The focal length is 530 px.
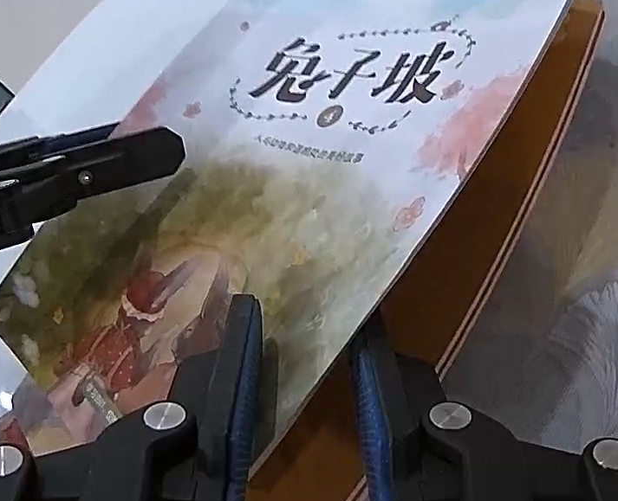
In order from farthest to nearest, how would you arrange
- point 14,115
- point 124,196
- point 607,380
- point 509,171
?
point 14,115, point 124,196, point 509,171, point 607,380

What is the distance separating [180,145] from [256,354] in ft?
0.364

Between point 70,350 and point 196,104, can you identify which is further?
point 196,104

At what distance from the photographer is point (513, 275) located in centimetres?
15.8

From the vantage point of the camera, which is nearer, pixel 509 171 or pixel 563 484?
pixel 563 484

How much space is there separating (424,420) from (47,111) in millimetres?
445

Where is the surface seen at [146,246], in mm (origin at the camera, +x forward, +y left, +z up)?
(185, 58, 1)

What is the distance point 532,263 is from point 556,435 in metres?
0.054

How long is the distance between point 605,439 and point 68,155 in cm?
17.6

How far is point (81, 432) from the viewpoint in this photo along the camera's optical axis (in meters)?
0.166

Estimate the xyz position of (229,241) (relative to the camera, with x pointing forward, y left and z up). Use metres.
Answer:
(0.164, 0.024, 0.002)

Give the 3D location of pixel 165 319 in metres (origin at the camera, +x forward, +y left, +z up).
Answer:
(0.166, 0.046, -0.023)

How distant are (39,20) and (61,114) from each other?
1.086 m

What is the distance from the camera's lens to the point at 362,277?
12.4 centimetres

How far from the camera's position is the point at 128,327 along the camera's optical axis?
174mm

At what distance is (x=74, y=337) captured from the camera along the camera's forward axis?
18.6 cm

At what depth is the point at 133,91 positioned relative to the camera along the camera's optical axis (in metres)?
0.354

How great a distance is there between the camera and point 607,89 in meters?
0.169

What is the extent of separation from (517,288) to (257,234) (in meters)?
0.081

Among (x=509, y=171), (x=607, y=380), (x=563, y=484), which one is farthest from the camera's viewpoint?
(x=509, y=171)

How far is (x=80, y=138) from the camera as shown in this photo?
0.207m

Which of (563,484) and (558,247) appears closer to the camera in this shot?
(563,484)

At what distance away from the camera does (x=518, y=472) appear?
6.9 cm
